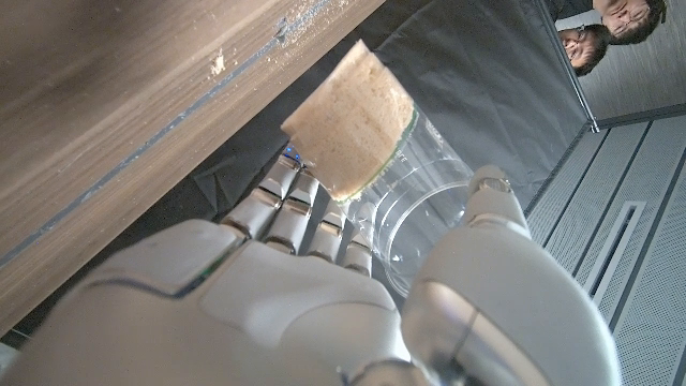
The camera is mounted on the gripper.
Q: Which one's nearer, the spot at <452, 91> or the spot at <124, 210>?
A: the spot at <124, 210>
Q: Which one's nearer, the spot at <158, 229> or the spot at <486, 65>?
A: the spot at <158, 229>
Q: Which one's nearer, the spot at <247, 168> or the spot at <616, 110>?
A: the spot at <247, 168>
